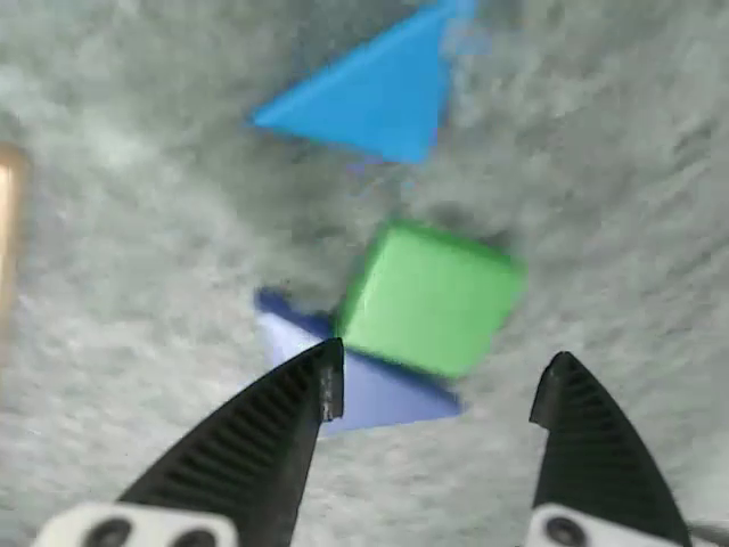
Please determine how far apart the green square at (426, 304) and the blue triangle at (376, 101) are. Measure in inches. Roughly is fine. It's about 2 in.
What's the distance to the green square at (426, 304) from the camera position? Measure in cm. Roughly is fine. Around 12 cm.
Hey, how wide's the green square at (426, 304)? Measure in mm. Somewhere near 38 mm.
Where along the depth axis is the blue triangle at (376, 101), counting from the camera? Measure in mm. Somewhere near 97 mm.
